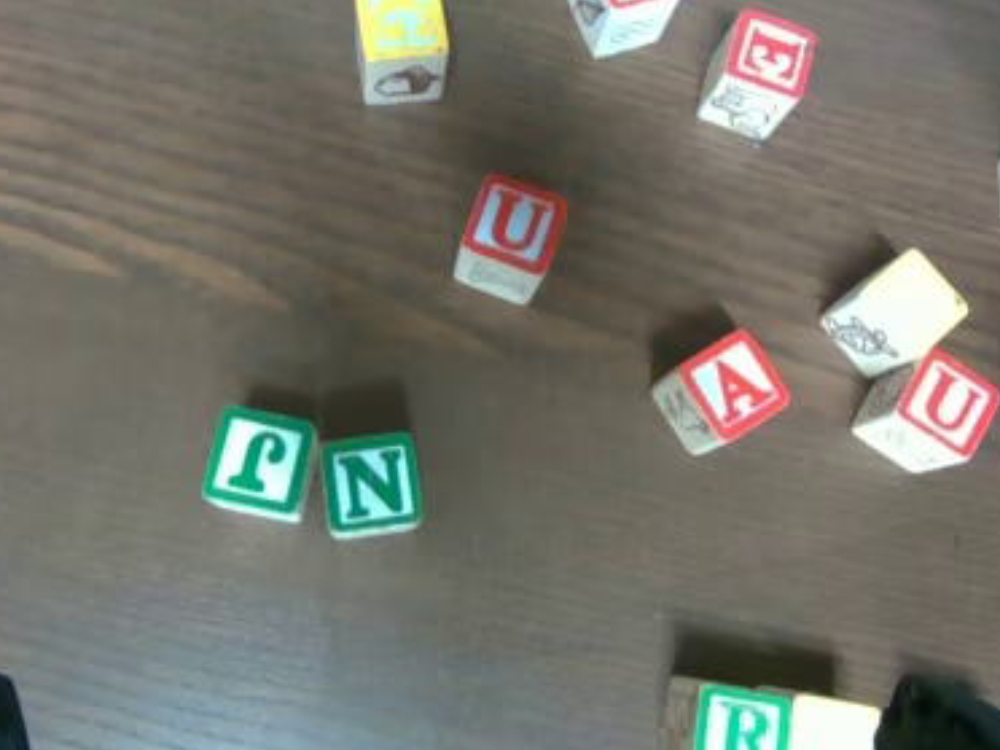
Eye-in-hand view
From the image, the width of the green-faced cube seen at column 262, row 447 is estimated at 30 millimetres.
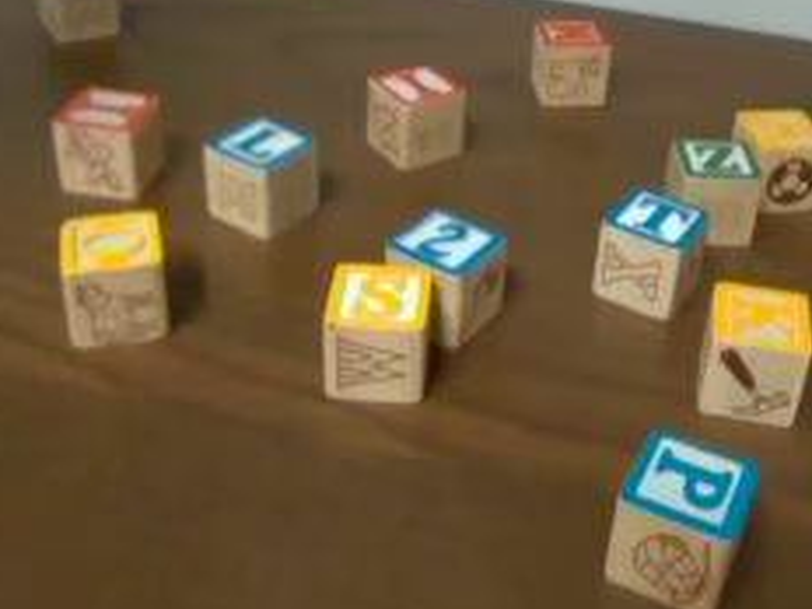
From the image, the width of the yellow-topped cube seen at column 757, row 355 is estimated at 32 millimetres.
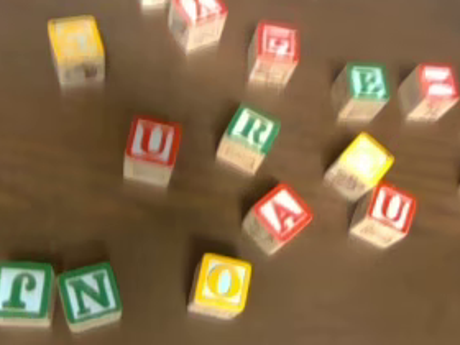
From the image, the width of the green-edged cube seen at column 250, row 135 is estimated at 30 millimetres.
